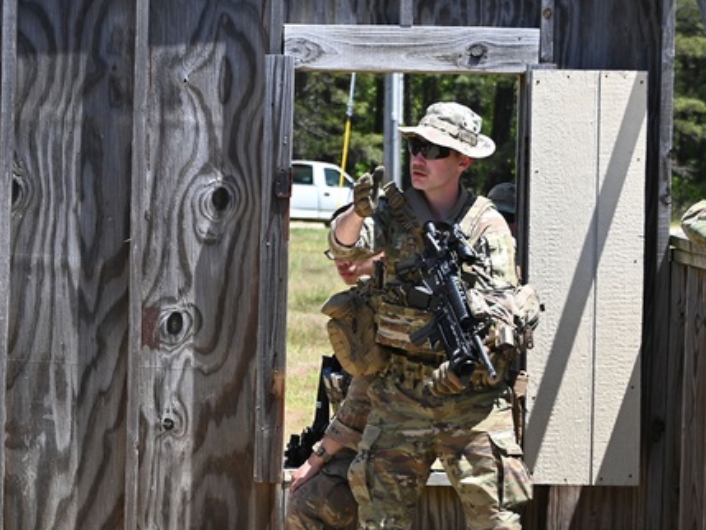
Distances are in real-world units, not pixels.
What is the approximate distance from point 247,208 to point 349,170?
3922 centimetres

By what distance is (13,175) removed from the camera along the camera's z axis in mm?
6400

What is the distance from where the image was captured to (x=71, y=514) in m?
6.49

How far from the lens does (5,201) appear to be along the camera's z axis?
20.9ft

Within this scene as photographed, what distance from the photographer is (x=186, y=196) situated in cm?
645

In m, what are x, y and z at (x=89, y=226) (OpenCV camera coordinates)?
(-1.00, -0.15, 6.46)

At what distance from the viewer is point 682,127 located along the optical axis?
117 ft

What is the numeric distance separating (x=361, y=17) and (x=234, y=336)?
1.29 m

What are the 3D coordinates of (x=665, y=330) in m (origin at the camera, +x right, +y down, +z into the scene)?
(1.16, 0.24, 6.50)

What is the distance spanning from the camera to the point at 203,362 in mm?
6465

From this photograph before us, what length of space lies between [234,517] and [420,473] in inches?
34.9

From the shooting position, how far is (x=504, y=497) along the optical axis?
5986mm

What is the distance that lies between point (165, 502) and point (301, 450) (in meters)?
0.81

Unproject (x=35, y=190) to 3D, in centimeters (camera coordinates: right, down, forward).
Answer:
(-120, -29, 643)

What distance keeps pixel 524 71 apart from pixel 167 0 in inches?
53.4

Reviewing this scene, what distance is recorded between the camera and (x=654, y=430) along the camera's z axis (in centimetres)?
654

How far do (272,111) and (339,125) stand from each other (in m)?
36.3

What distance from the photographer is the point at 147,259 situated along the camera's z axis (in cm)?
643
